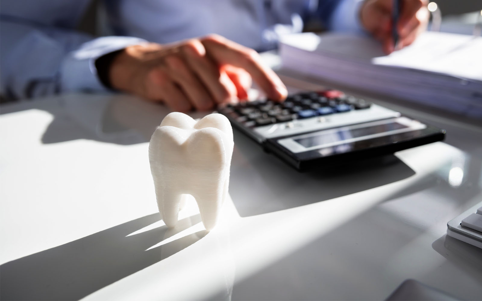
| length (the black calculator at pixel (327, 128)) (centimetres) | 17.6 |
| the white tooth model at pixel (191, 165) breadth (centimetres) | 4.4 |
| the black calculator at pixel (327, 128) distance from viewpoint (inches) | 15.0 |
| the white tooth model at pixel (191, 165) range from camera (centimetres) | 26.5 |
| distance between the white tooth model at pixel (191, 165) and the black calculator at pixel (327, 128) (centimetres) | 15.2 |
